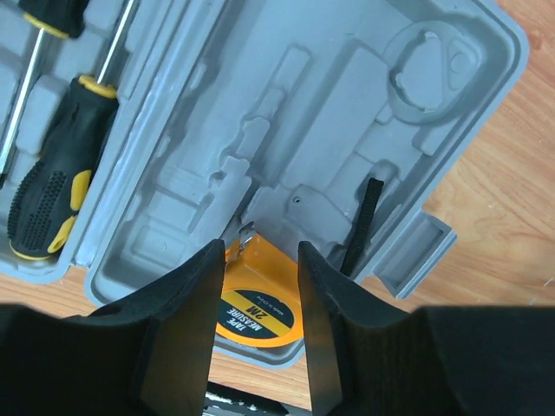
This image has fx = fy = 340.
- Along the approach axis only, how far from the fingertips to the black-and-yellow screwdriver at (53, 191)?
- Roughly 0.011 m.
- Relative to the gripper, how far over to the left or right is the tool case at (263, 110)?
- Approximately 0.001 m to the right.
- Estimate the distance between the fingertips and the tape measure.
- About 0.036 m straight-line.
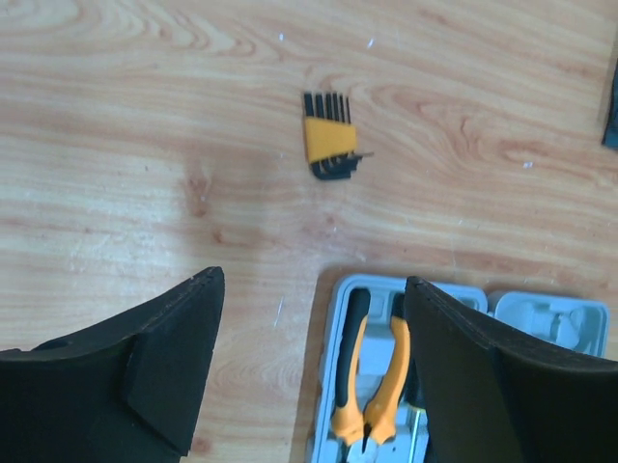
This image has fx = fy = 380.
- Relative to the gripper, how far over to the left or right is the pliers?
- Approximately 0.035 m to the right.
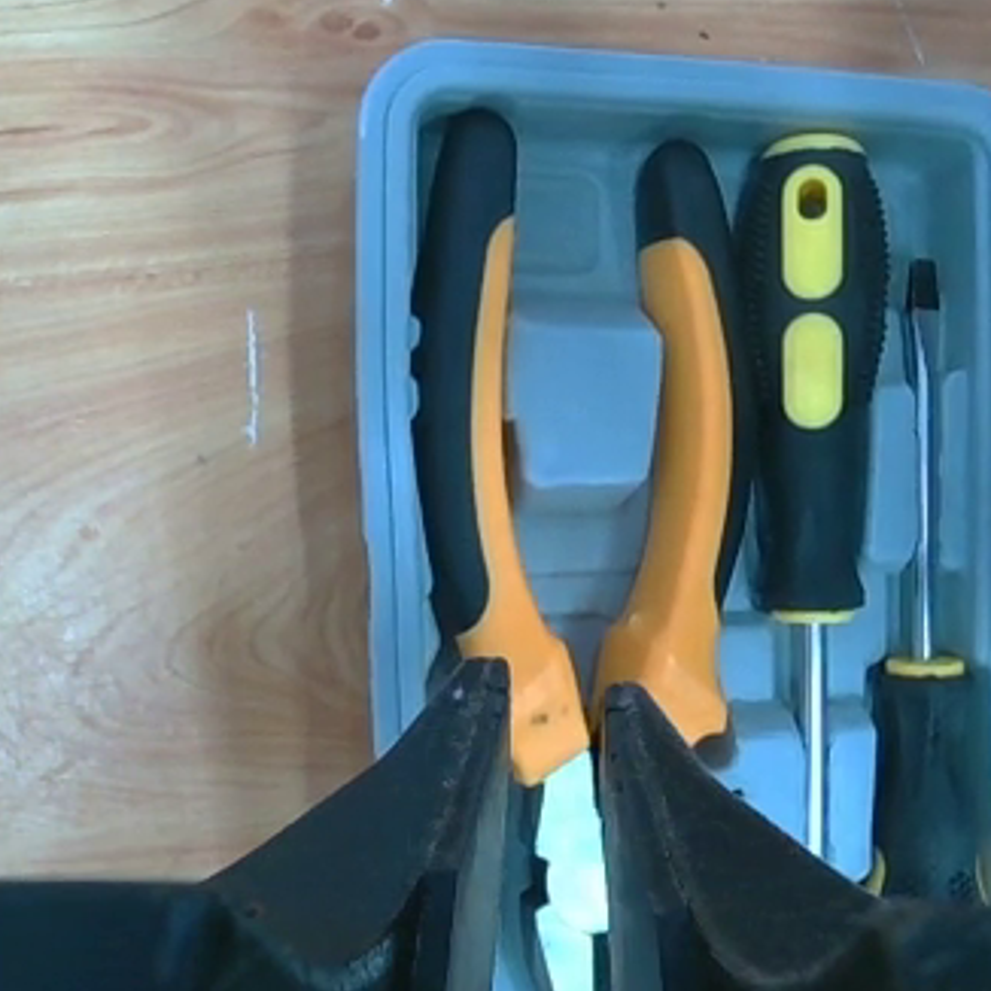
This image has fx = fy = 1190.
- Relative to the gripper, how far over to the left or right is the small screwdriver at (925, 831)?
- Approximately 0.066 m to the right.
